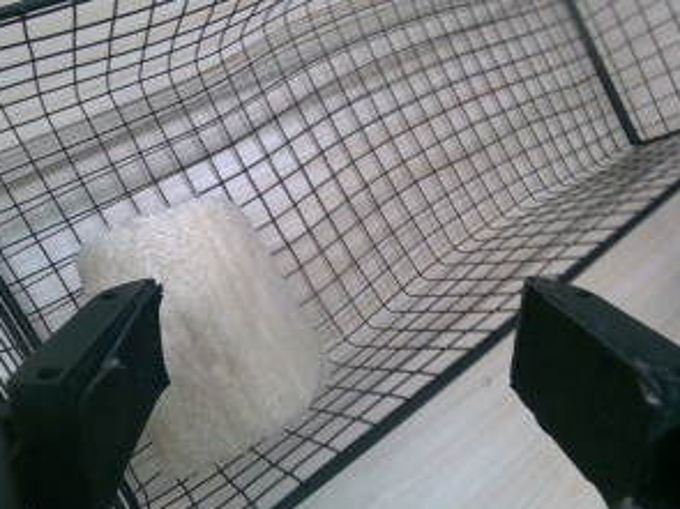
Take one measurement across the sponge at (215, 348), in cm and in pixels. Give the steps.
Real size ≈ 7.5 cm
Edge pixels: (160, 213), (255, 443)
Apparent size = √((255 - 160)² + (443 - 213)²) = 249 px
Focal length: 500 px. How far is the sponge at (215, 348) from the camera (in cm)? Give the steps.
Depth = focal length · real size / apparent size = 500 · 7.5 / 249 = 15.1 cm
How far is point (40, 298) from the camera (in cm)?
18.7
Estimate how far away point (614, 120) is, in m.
0.319
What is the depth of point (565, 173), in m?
0.296
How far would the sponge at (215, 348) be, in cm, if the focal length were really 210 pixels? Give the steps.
Depth = focal length · real size / apparent size = 210 · 7.5 / 249 = 6.3 cm
